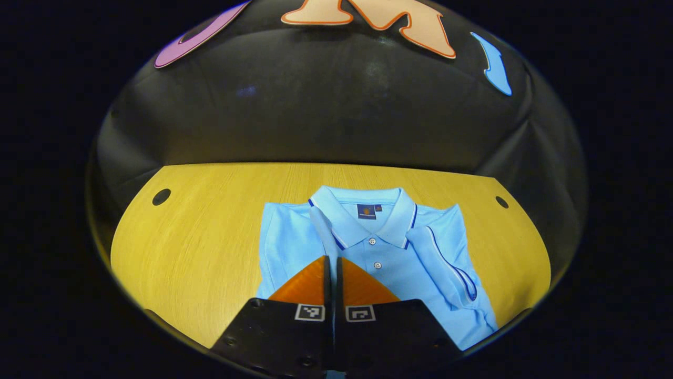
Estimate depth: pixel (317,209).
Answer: about 19.7cm
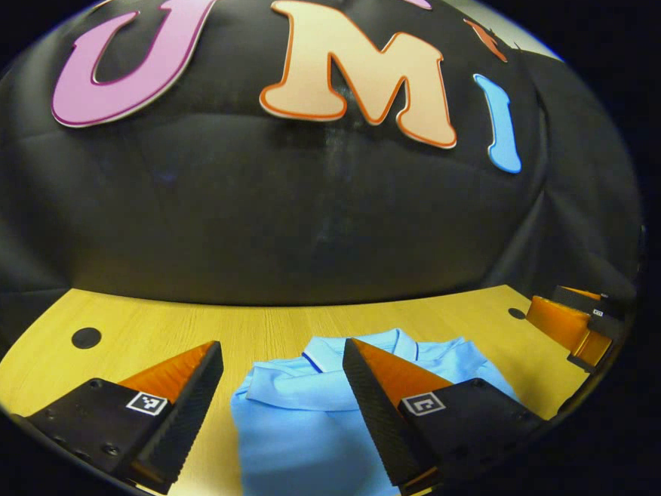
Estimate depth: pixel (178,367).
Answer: about 8.8cm
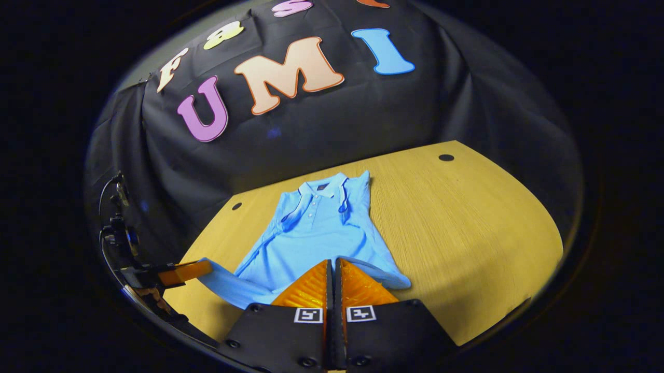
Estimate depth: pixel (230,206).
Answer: about 62.8cm
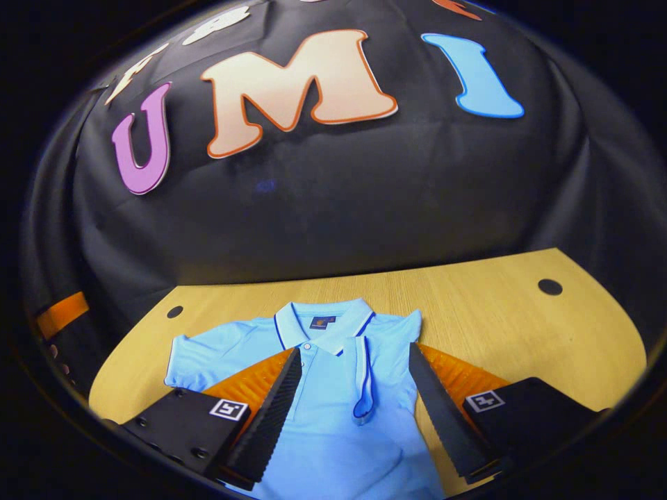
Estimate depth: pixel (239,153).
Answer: about 34.6cm
